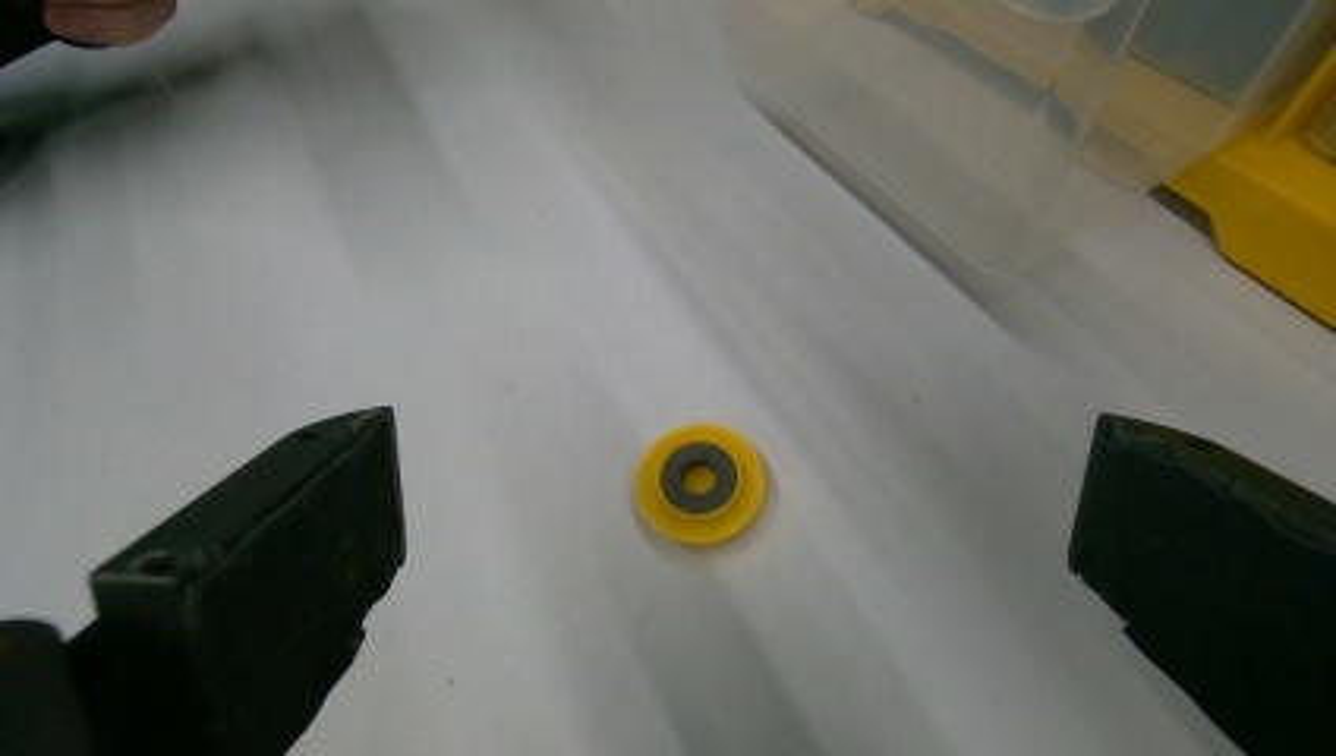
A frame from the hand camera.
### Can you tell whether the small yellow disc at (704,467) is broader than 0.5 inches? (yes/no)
Yes

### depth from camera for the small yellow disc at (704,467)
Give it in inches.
~6.4 inches

